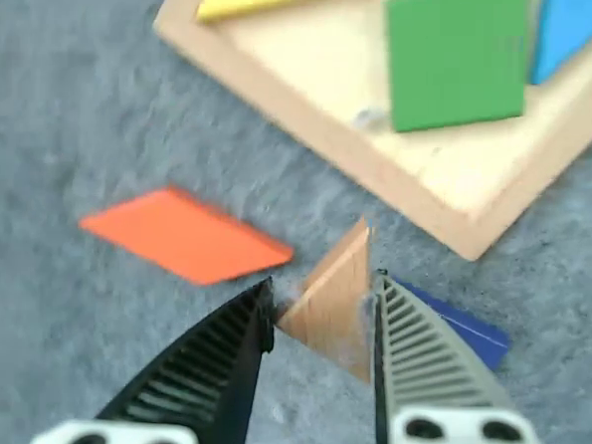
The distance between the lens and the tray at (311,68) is 0.135 m.
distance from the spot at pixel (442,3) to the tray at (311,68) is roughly 0.039 m
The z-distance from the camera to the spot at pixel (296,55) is 0.135 m.
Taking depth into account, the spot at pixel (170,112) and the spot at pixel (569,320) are 0.151 m apart.
